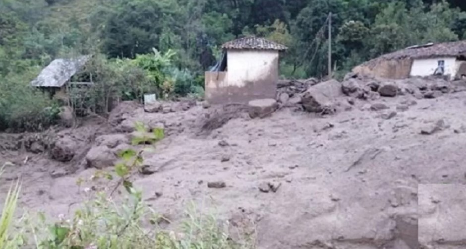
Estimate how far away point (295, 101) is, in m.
10.69
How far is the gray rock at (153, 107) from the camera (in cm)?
1203.1
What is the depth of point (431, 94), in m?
9.73
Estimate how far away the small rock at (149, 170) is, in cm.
902.3
